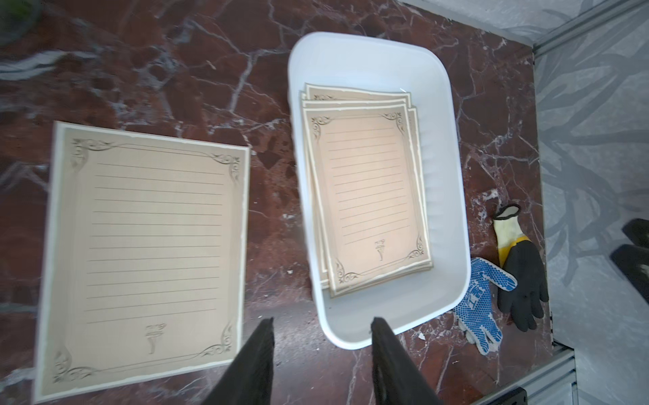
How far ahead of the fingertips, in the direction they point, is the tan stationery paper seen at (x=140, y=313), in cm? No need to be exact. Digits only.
11
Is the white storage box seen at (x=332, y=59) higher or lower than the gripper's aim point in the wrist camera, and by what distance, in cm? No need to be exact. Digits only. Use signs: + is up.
+11
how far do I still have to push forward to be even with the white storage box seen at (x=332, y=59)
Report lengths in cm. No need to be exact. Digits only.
29
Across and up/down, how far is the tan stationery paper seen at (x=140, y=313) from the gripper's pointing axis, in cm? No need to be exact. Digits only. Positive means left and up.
[+20, -13]
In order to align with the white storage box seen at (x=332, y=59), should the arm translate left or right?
right
